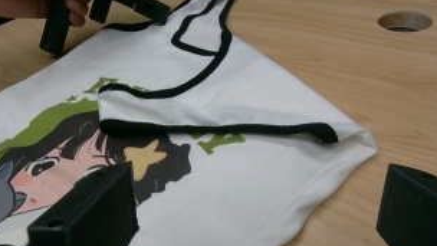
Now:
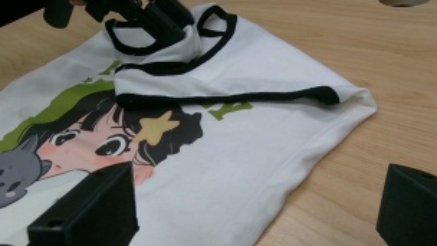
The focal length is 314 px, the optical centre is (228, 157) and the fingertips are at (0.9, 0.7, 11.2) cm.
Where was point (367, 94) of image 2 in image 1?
[367, 134]
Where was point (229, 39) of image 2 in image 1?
[221, 60]
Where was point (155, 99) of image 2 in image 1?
[142, 126]
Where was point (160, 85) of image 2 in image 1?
[147, 110]
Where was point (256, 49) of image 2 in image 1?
[250, 74]
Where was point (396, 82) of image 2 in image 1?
[396, 119]
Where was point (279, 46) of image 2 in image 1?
[275, 72]
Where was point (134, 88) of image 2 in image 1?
[120, 113]
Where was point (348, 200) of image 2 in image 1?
out of view
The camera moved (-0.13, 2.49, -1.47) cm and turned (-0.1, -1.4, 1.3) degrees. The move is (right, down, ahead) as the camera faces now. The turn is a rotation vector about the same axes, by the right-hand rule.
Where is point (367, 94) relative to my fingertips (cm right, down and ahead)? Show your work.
Same point in image 1: (367, 134)
Lens distortion: small
With the camera's turn undone = (367, 134) rotated by (0.1, 1.4, -1.3) degrees = (376, 130)
Parallax in y = 130 - 94 = 36 px
Pixels from centre = 130 - 157 = -27 px
Depth = (focal length · move down - pixels from centre · move ahead) / parallax = (314 · 2.49 - (-27) · (-1.47)) / 36 = (781.86 - 39.69) / 36 = 742.17 / 36 = 20.6 cm
Right of the camera = (x - centre x) · depth / focal length = (367 - 228) · 20.6 / 314 = 9.1 cm
Down from the camera = (y - centre y) · depth / focal length = (94 - 157) · 20.6 / 314 = -4.1 cm
From the fingertips = (right, down, depth) - fingertips = (9.1, -4.1, 20.6) - (0.9, 0.7, 11.2) = (8.2, -4.8, 9.4) cm
Between the fingers? no
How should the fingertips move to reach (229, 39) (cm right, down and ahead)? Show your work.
Same point in image 1: (221, 60)
Lens distortion: small
With the camera's turn undone = (221, 60) rotated by (0.1, 1.4, -1.3) degrees = (226, 60)
Parallax in y = 60 - 39 = 21 px
Pixels from centre = 60 - 157 = -97 px
Depth = (focal length · move down - pixels from centre · move ahead) / parallax = (314 · 2.49 - (-97) · (-1.47)) / 21 = (781.86 - 142.59) / 21 = 639.27 / 21 = 30.4 cm
Right of the camera = (x - centre x) · depth / focal length = (229 - 228) · 30.4 / 314 = 0.1 cm
Down from the camera = (y - centre y) · depth / focal length = (39 - 157) · 30.4 / 314 = -11.4 cm
From the fingertips = (right, down, depth) - fingertips = (0.1, -11.4, 30.4) - (0.9, 0.7, 11.2) = (-0.8, -12.1, 19.2) cm
Between the fingers? no
